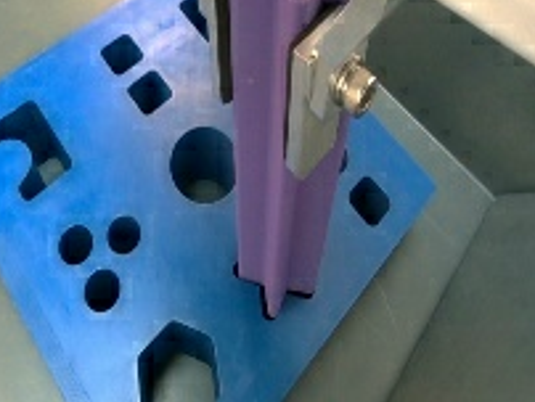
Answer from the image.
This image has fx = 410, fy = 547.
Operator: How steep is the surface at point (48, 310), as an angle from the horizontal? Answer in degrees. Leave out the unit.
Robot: 1
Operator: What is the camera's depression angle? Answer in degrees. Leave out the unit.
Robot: 59
